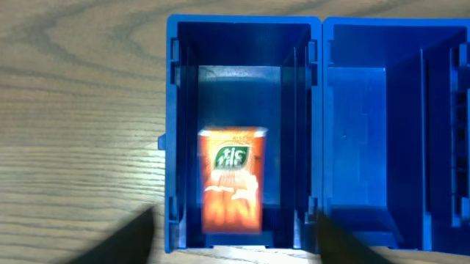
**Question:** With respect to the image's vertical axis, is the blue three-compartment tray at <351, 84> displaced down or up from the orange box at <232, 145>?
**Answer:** up

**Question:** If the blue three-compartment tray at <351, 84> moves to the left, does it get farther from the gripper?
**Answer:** no

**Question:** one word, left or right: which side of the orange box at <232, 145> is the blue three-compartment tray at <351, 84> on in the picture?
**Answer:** right

